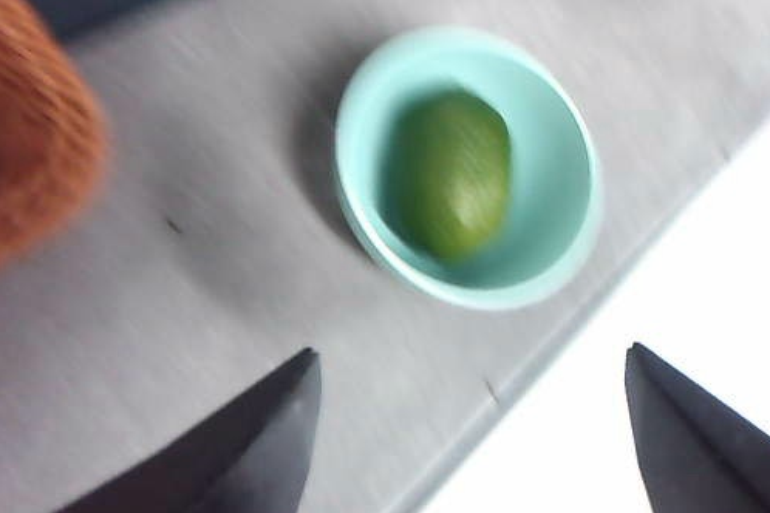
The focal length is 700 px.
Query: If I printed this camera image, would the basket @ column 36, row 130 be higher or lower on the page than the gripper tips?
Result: The basket @ column 36, row 130 is higher in the camera image.
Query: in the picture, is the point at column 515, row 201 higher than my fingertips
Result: Yes.
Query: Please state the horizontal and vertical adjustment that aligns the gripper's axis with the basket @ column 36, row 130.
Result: Jog 146 millimetres left and 10 millimetres up.
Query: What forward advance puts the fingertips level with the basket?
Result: Roughly 121 millimetres ahead of the tips.
